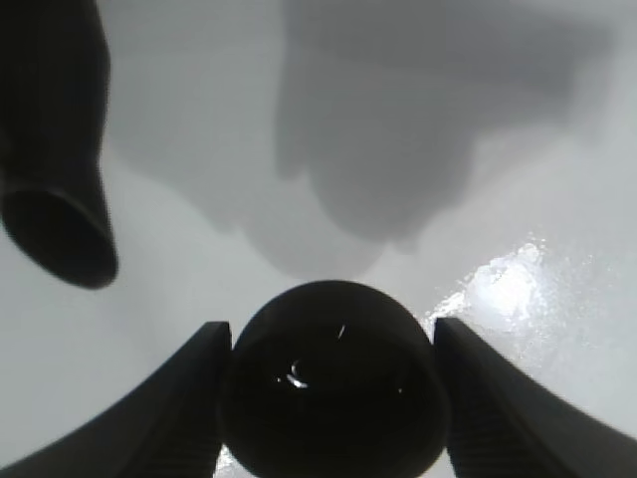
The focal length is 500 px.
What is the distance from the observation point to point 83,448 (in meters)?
0.069

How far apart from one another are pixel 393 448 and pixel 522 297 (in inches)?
3.05

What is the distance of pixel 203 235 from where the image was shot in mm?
186

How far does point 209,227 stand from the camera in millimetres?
185

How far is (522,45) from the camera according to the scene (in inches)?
5.91

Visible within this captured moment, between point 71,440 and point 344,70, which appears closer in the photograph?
point 71,440

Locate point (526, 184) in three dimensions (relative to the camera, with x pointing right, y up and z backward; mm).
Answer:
(67, 12, -163)

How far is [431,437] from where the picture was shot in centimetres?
11.7

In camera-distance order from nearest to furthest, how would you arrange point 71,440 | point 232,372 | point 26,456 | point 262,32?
point 71,440 → point 232,372 → point 262,32 → point 26,456

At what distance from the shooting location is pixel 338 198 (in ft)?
0.570

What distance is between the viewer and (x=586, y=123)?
0.154 meters

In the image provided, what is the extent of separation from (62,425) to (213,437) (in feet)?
0.563

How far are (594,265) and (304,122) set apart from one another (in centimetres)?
10.8

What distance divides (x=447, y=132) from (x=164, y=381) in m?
0.115

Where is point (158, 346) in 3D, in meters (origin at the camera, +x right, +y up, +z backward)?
(-0.066, -0.051, -0.207)

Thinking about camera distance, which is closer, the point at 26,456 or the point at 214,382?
the point at 214,382

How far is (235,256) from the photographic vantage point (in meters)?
0.187
